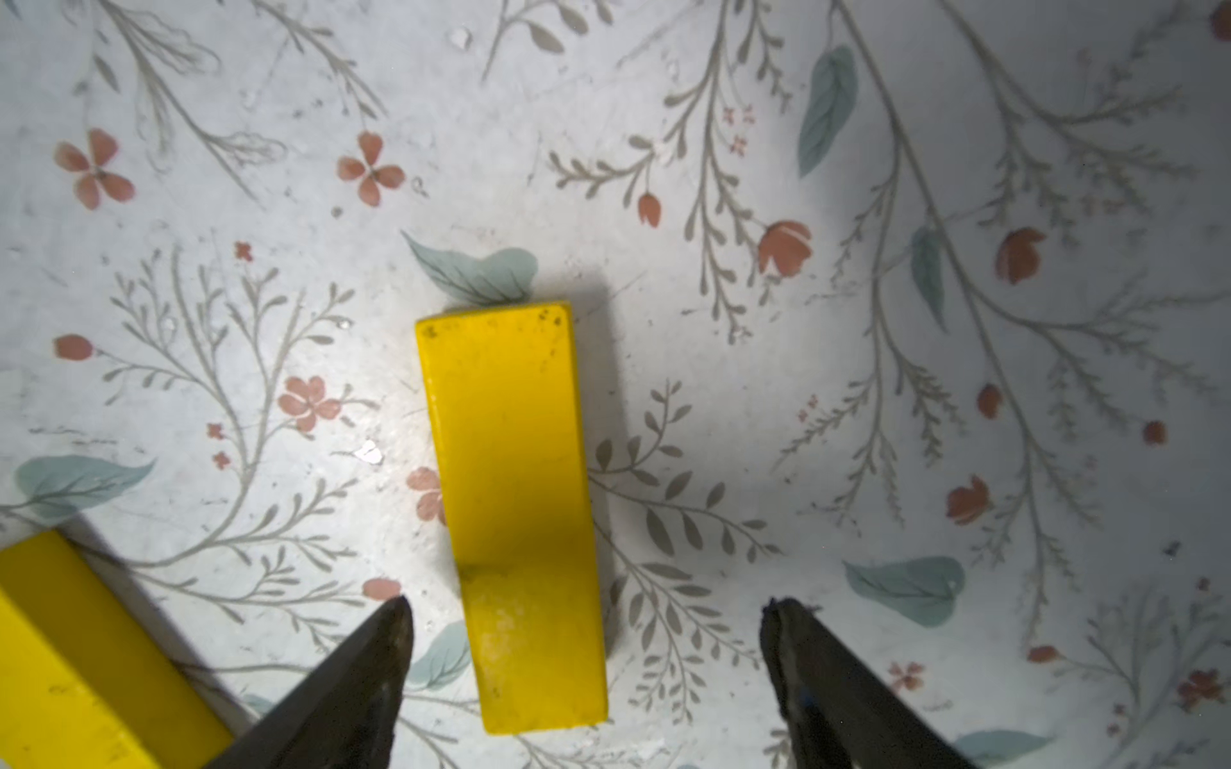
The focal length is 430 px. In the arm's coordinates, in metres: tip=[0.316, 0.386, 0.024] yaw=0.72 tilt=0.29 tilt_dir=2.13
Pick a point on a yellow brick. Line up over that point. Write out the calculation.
Yellow brick: pixel (497, 359)
Where the gripper would land: (602, 624)
Gap right in the image ≈ -0.021 m
Gap up in the image ≈ 0.055 m
Image right, in the arm's axes = (cos(yaw), sin(yaw)) = (cos(0.72), sin(0.72)) = (0.752, 0.659)
Image up, in the arm's axes = (-sin(yaw), cos(yaw)) = (-0.659, 0.752)
Move = gap right · image right + gap up · image up = -0.021 · (0.752, 0.659) + 0.055 · (-0.659, 0.752) = (-0.052, 0.028) m
Goal = tip + move = (0.316, 0.386) + (-0.052, 0.028) = (0.264, 0.414) m
Distance to move = √((-0.052)² + 0.028²) = 0.059 m
Already lined up (within 0.02 m)? 0.059 ≥ 0.02, so no
